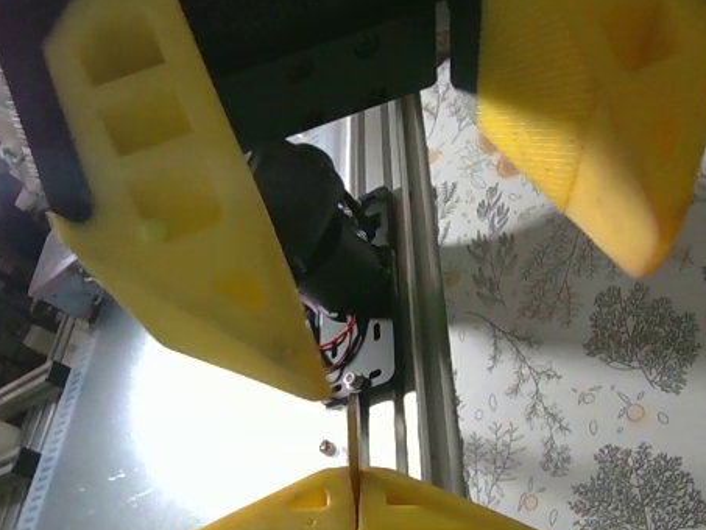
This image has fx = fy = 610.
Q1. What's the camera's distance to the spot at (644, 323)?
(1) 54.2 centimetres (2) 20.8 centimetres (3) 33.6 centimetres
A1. (3) 33.6 centimetres

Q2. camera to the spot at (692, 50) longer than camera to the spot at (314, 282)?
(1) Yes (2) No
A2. (2) No

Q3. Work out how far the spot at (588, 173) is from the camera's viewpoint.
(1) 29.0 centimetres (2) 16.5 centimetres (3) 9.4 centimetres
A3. (3) 9.4 centimetres

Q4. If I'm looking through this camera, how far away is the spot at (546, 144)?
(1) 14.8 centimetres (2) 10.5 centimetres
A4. (2) 10.5 centimetres

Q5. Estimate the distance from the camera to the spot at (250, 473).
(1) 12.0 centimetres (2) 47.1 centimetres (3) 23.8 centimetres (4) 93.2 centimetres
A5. (2) 47.1 centimetres

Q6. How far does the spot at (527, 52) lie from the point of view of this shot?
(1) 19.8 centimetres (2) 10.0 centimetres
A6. (2) 10.0 centimetres

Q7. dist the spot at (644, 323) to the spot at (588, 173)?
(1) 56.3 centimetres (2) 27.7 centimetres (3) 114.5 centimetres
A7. (2) 27.7 centimetres

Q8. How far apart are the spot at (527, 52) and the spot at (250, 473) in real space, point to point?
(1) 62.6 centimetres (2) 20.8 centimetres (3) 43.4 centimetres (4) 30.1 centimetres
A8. (3) 43.4 centimetres

